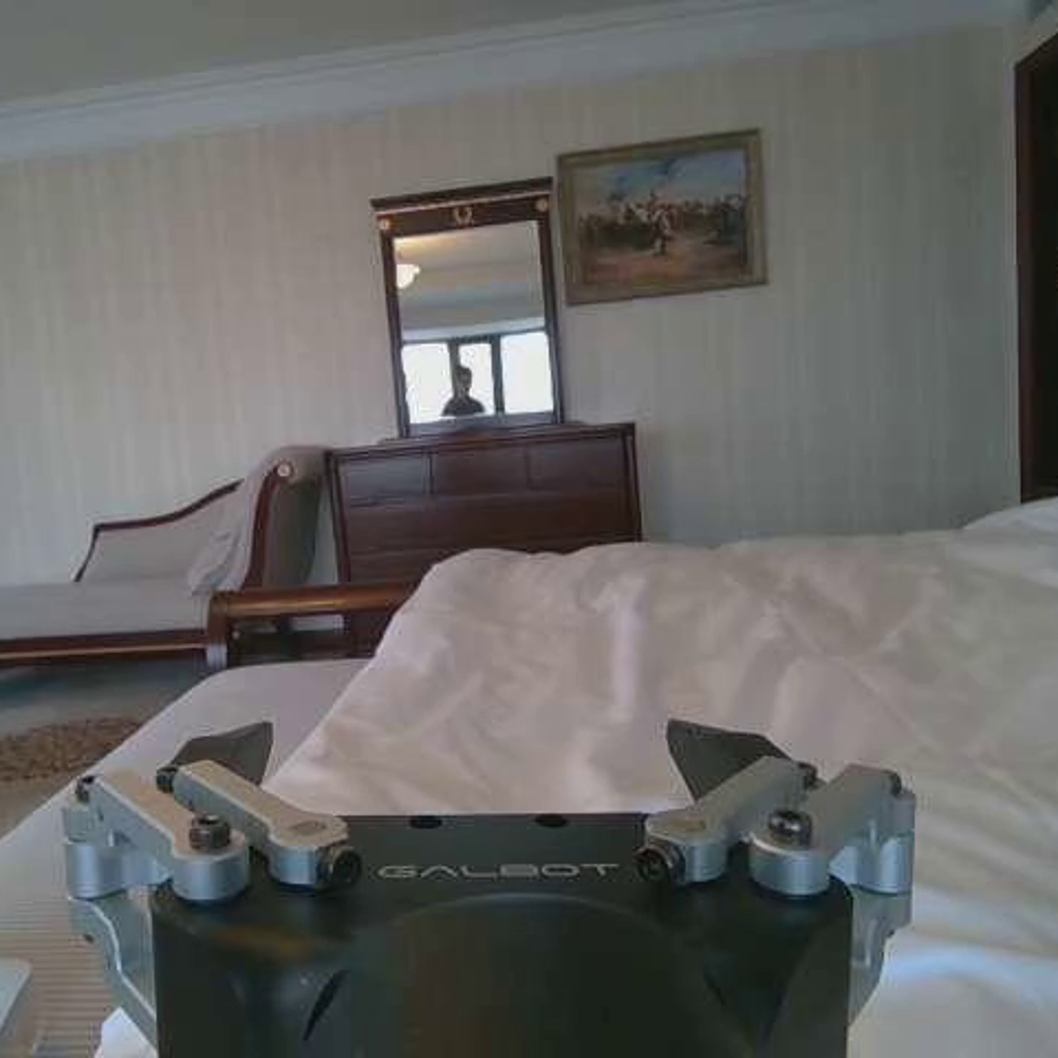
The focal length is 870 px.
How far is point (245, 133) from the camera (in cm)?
367.5
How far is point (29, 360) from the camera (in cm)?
389.1
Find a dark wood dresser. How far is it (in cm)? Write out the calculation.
Location: (417, 501)
Edge pixels: (337, 517), (635, 484)
Apparent size = sqrt((635 - 337)^2 + (517 - 484)^2) = 300 px
Real size: about 112.6 cm
Distance from the camera = focal length * real size / apparent size = 870 * 112.6 / 300 = 326.5 cm
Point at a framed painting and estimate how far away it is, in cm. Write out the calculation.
Location: (664, 219)
Edge pixels: (562, 229), (761, 207)
Apparent size = sqrt((761 - 562)^2 + (229 - 207)^2) = 200 px
Real size: about 80.0 cm
Distance from the camera = focal length * real size / apparent size = 870 * 80.0 / 200 = 348.0 cm
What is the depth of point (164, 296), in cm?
379.5
